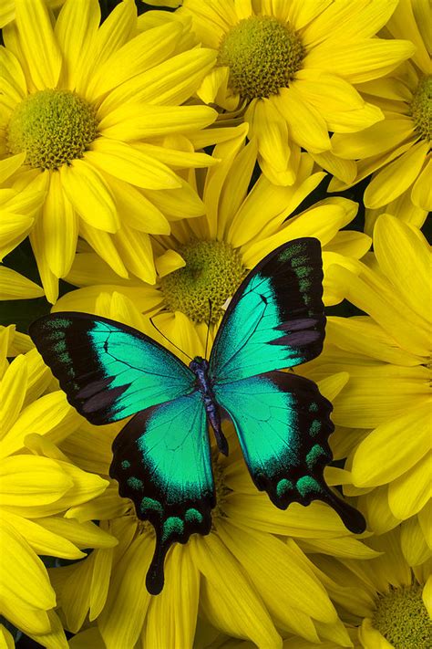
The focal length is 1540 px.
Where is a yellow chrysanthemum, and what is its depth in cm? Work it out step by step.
Pixel: (224, 245)
Edge pixels: (55, 308), (344, 199)
Size in pixels = √((344 − 55)² + (308 − 199)²) = 309 px
Physical size ≈ 9.6 cm
Depth = focal length × physical size ÷ size in pixels = 1540 × 9.6 ÷ 309 = 47.8 cm
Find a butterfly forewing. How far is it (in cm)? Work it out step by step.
Pixel: (108, 365)
Edge pixels: (29, 332), (188, 392)
Size in pixels = √((188 − 29)² + (392 − 332)²) = 170 px
Physical size ≈ 4.4 cm
Depth = focal length × physical size ÷ size in pixels = 1540 × 4.4 ÷ 170 = 39.9 cm
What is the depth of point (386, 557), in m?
0.490
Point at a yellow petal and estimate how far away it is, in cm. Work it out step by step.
Pixel: (154, 120)
Edge pixels: (99, 125), (217, 114)
Size in pixels = √((217 − 99)² + (125 − 114)²) = 119 px
Physical size ≈ 3.4 cm
Depth = focal length × physical size ÷ size in pixels = 1540 × 3.4 ÷ 119 = 44.0 cm
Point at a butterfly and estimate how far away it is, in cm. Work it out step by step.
Pixel: (207, 393)
Edge pixels: (89, 421), (319, 352)
Size in pixels = √((319 − 89)² + (421 − 352)²) = 240 px
Physical size ≈ 6.2 cm
Depth = focal length × physical size ÷ size in pixels = 1540 × 6.2 ÷ 240 = 39.8 cm
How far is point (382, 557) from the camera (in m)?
0.489
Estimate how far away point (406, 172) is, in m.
0.479
